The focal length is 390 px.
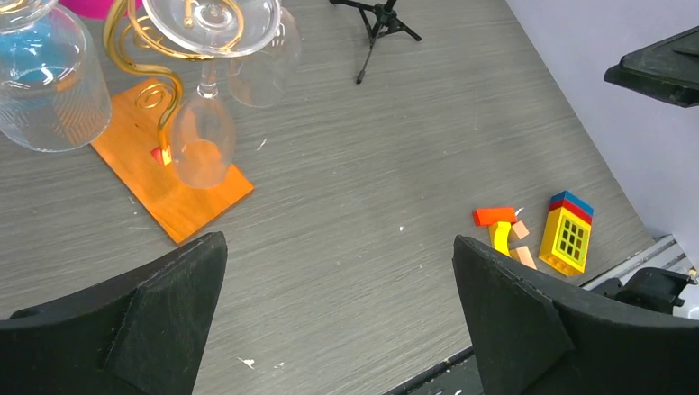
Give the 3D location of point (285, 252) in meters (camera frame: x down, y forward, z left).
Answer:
(0.073, 0.518, 0.085)

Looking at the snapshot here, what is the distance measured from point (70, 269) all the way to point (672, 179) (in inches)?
38.68

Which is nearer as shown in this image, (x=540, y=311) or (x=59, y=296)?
(x=540, y=311)

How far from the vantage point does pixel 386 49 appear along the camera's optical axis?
72.0cm

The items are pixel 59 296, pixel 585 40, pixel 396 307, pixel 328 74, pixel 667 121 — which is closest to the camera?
pixel 59 296

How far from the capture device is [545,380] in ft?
0.27

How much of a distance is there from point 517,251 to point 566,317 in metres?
0.59

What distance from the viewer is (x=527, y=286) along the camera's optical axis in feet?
0.30

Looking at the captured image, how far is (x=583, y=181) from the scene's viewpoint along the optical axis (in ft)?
2.50

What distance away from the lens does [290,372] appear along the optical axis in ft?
1.53

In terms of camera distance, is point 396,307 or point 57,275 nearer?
point 57,275

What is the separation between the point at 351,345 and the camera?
1.645 ft

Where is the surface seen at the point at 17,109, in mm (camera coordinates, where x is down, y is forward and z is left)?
(-49, 212, 186)

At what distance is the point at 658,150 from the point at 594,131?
12.1cm

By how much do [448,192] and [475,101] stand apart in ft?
0.72

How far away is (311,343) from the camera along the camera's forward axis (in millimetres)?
486

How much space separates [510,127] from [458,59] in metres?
0.17

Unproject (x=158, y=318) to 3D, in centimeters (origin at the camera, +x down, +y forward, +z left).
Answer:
(3.0, 9.5, 4.7)

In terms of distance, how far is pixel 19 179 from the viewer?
446 mm

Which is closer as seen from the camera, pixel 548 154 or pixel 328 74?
pixel 328 74

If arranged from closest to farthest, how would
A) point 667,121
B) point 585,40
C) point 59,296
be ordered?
point 59,296 → point 667,121 → point 585,40

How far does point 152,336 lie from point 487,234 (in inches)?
23.83

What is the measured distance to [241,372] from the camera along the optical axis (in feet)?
1.48
